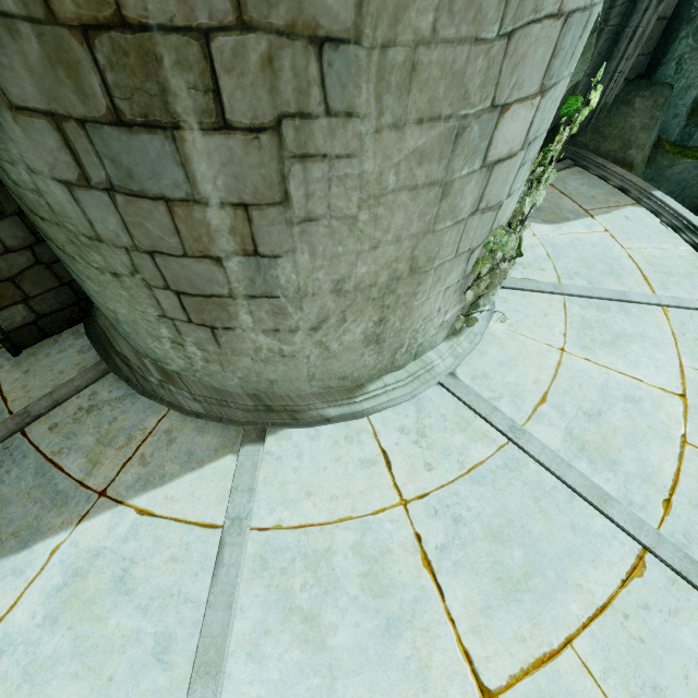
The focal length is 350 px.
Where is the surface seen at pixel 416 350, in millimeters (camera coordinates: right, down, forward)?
(779, 19, 4055)

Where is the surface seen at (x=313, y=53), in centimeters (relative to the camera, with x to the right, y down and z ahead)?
(-16, -134, 158)

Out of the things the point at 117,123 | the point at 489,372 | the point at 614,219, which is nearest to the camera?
the point at 117,123

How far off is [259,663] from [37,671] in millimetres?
1627

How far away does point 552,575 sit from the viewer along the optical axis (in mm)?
3070

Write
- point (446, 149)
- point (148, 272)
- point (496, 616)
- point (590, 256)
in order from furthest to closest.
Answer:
point (590, 256) > point (496, 616) > point (148, 272) > point (446, 149)

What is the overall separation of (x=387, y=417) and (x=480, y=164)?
2606 millimetres

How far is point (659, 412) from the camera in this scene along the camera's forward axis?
4.11 metres

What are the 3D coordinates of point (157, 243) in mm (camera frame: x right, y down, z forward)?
(-1298, -714, 2367)

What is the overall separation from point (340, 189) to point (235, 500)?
289 centimetres

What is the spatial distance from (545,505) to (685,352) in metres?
3.23

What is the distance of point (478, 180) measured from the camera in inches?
100

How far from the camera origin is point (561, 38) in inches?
83.0

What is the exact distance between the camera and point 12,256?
3.73 meters

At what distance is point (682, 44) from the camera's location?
6.67 meters

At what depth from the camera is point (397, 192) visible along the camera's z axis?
7.37 ft

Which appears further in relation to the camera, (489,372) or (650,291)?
(650,291)

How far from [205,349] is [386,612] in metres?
2.76

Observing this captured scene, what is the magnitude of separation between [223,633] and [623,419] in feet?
15.0

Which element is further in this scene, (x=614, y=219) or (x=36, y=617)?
(x=614, y=219)

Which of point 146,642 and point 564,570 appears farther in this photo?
point 564,570

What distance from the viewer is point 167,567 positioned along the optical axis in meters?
3.01

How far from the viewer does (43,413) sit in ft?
12.5
